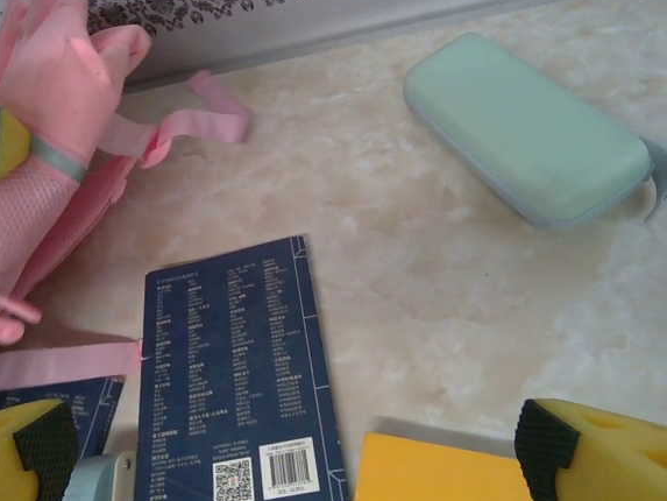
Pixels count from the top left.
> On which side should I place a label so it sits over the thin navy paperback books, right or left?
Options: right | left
left
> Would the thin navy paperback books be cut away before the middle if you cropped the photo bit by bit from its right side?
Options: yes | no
no
